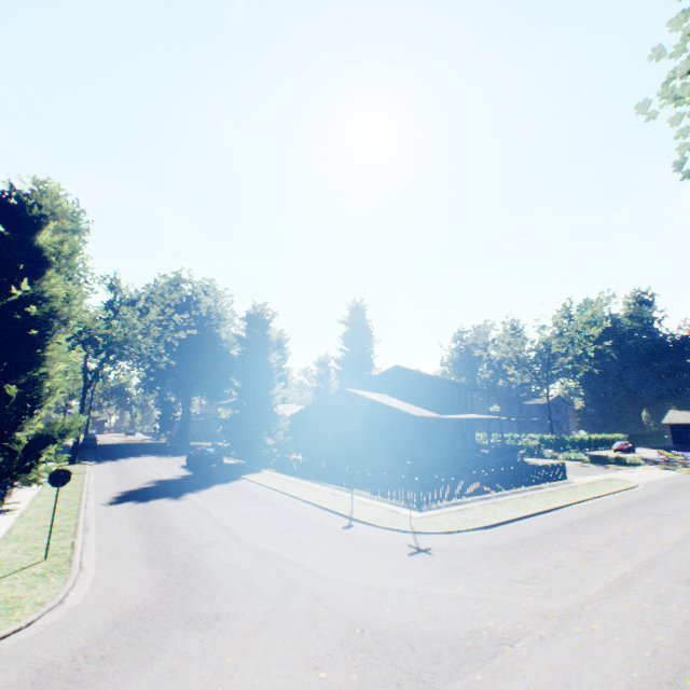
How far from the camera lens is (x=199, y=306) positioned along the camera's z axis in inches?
2440

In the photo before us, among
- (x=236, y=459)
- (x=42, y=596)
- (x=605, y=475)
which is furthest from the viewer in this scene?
(x=236, y=459)

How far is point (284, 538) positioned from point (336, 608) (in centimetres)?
481

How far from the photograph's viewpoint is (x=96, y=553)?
32.9ft

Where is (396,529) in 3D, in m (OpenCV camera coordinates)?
(1.83, 6.61, 12.33)

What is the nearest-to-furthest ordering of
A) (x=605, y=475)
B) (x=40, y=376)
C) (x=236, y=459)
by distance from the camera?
1. (x=40, y=376)
2. (x=605, y=475)
3. (x=236, y=459)

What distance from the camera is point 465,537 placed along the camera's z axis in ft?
38.3

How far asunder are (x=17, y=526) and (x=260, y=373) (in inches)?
892

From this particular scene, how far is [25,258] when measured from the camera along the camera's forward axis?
55.0 ft

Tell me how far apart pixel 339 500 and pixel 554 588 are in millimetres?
10213

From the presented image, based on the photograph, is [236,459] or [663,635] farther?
[236,459]

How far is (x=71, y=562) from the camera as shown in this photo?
909 cm

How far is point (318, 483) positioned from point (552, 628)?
16.3m

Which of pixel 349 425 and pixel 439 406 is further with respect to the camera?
pixel 439 406

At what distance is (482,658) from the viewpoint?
5.64m

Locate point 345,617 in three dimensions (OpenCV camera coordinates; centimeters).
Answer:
(1, 536, 679)

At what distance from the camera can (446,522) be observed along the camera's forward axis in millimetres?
13172

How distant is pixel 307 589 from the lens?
26.0ft

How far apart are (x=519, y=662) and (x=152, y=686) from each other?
5600 millimetres

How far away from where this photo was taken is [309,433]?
31078 mm

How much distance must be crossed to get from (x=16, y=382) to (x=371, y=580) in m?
18.4

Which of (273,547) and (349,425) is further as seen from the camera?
(349,425)

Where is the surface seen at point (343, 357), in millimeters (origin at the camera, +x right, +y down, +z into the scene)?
(-278, 2128, 59219)
